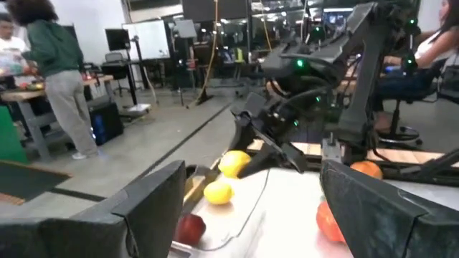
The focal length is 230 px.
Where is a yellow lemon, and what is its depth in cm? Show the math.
Position in the image: (234, 160)
Endpoints: (224, 174), (242, 151)
Apparent size = √((242 - 224)² + (174 - 151)²) = 29 px
Physical size ≈ 5.2 cm
Depth = focal length · physical size / apparent size = 230 · 5.2 / 29 = 41.2 cm
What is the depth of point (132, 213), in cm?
6.2
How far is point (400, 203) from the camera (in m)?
0.064
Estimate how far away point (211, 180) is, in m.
0.635
